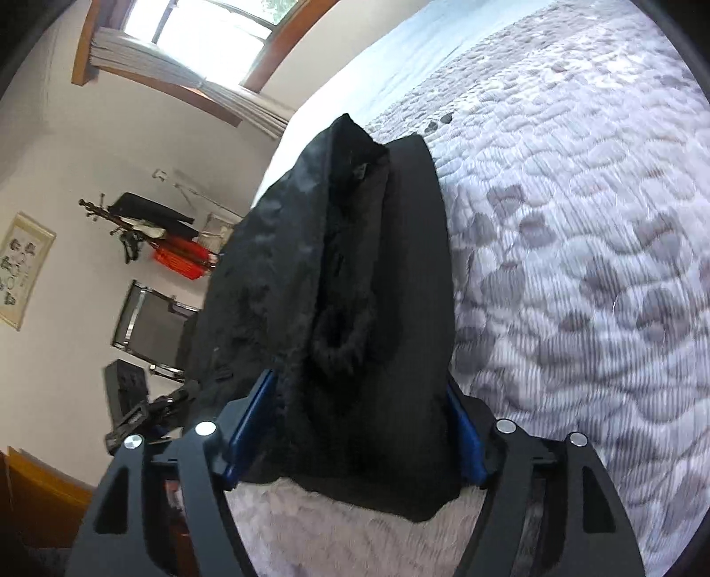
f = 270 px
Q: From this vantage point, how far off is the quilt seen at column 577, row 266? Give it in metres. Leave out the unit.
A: 0.080
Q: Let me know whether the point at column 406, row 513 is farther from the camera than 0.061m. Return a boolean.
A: True
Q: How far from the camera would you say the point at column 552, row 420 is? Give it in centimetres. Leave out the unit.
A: 7.0
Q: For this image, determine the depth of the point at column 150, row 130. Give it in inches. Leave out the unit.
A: 56.1
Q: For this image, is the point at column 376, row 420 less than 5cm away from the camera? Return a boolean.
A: False
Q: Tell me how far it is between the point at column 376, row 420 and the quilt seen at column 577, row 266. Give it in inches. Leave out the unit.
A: 3.8
